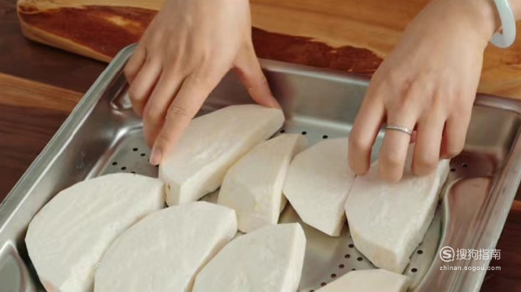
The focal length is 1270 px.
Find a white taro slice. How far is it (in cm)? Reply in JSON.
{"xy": [215, 148], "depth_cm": 102.0}
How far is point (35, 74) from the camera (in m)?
1.16
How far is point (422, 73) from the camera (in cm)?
93.0
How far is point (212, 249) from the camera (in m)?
0.94
